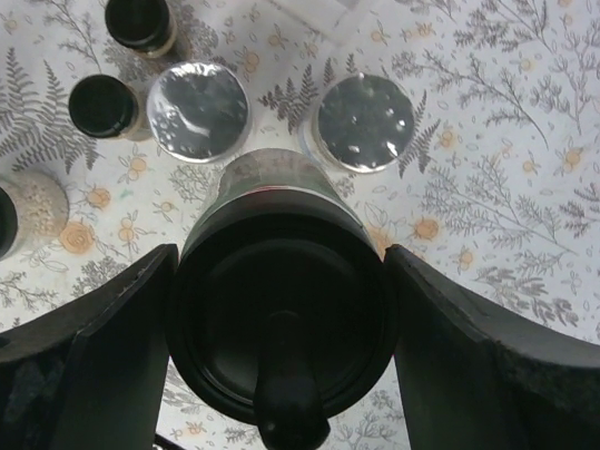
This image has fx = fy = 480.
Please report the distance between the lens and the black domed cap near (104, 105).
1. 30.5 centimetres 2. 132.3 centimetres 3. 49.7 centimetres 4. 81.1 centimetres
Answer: 1.
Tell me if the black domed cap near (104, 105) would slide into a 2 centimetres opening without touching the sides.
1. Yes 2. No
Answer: 2.
